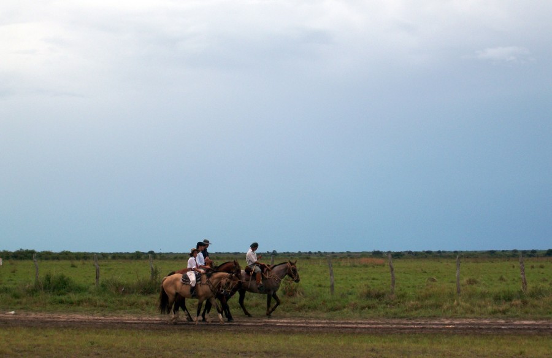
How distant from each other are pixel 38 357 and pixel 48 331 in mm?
3628

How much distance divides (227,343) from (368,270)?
1418 inches

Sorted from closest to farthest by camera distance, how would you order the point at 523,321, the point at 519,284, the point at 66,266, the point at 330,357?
the point at 330,357
the point at 523,321
the point at 519,284
the point at 66,266

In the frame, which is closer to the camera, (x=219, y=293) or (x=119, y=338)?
(x=119, y=338)

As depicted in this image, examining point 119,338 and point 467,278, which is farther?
point 467,278

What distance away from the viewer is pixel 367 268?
171ft

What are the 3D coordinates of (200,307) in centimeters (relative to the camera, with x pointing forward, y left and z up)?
(1798, 225, -380)

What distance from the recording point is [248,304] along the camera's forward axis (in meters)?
21.2

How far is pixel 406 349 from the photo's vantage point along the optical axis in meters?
12.7

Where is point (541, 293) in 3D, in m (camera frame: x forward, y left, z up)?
(20.36, -8.91, -3.83)

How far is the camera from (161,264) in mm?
56625

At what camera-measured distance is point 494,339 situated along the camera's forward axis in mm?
13812

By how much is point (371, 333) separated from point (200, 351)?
4.76m

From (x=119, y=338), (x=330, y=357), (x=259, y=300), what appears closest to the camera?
(x=330, y=357)

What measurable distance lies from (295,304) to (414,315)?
13.7 feet

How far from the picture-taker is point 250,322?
17969 millimetres

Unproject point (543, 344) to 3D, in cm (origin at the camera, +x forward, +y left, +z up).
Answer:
(1314, -581, -359)

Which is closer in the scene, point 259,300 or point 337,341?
point 337,341

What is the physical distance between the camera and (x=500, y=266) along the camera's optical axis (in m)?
54.4

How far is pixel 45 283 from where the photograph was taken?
24.3m

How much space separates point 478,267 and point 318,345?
143 ft

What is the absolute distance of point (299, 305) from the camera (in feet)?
68.4

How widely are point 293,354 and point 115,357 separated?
3.53 metres
